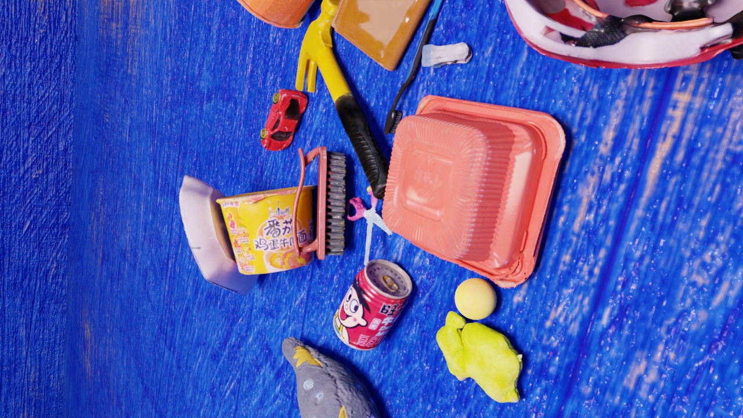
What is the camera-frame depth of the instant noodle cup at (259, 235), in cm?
75.9
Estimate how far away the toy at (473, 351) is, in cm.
52.5
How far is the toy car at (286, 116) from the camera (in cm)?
80.2
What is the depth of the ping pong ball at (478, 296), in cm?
52.0
